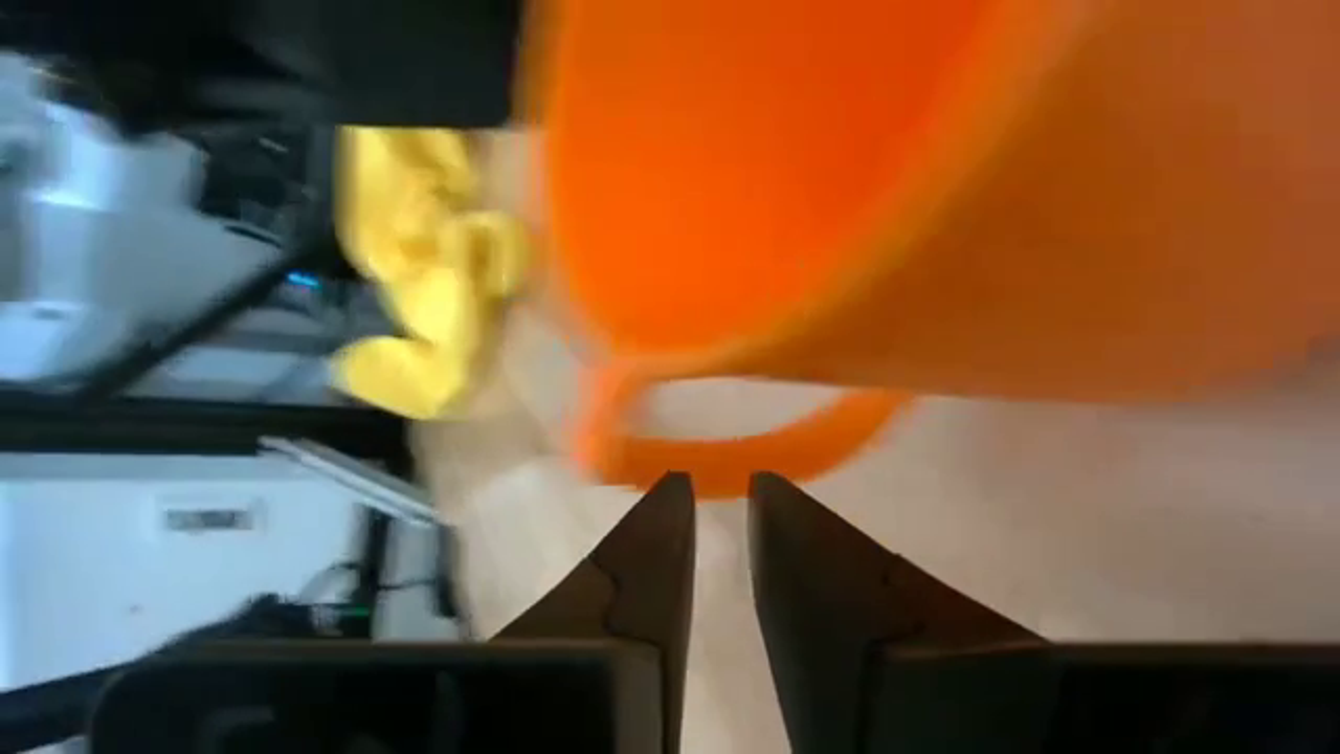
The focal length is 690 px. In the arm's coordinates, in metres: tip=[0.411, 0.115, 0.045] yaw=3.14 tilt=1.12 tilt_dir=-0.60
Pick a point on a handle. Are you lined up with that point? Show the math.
Handle: pixel (807, 447)
Where the gripper would land if it went straight down: (964, 499)
Gap right in the picture ≈ -0.011 m
Gap up in the picture ≈ 0.010 m
Picture right, in the arm's axes = (cos(yaw), sin(yaw)) = (cos(3.14), sin(3.14)) = (-1.000, 0.002)
Picture up, in the arm's axes = (-sin(yaw), cos(yaw)) = (-0.002, -1.000)
Move = gap right · picture right + gap up · picture up = -0.011 · (-1.000, 0.002) + 0.010 · (-0.002, -1.000) = (0.011, -0.010) m
Target = tip + move = (0.411, 0.115) + (0.011, -0.010) = (0.422, 0.105) m
Length of the move = √(0.011² + (-0.010)²) = 0.015 m
Lined up (within 0.02 m)? 0.015 < 0.02, so yes
